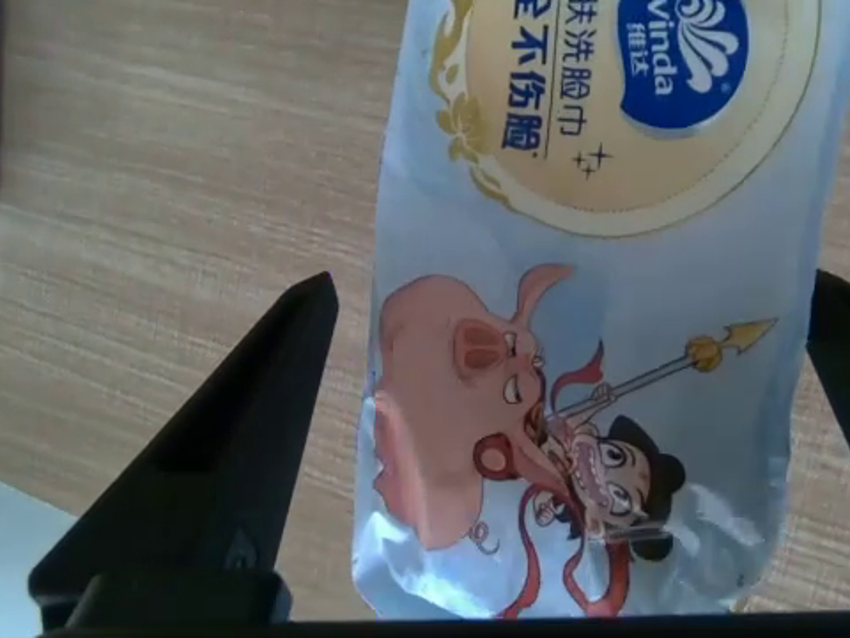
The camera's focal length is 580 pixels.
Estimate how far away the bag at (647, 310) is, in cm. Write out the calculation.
Physical size ≈ 6.9 cm
Opposite edges: (374, 287), (806, 324)
Size in pixels = √((806 - 374)² + (324 - 287)²) = 434 px
Depth = focal length × physical size / size in pixels = 580 × 6.9 / 434 = 9.2 cm
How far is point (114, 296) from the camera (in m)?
0.252
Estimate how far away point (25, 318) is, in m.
0.268
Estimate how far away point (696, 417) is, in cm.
8.9
